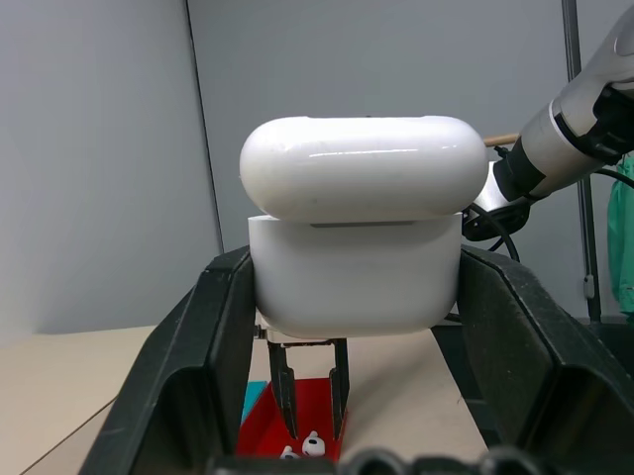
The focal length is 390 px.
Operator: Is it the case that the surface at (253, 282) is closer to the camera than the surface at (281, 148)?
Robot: no
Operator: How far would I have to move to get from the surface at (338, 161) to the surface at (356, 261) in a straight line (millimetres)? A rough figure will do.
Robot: The distance is about 25 mm.
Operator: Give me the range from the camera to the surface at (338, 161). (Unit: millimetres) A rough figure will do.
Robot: Somewhere near 72 mm.
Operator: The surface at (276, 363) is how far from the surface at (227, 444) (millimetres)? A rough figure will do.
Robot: Approximately 230 mm.
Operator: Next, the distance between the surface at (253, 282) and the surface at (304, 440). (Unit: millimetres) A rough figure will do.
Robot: Roughly 266 mm in a straight line.
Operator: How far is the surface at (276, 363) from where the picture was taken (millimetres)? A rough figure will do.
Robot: The surface at (276, 363) sits about 292 mm away.
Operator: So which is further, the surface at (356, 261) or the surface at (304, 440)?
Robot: The farther one is the surface at (304, 440).
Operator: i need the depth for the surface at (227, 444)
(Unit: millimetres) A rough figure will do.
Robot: The camera is 69 mm from the surface at (227, 444).
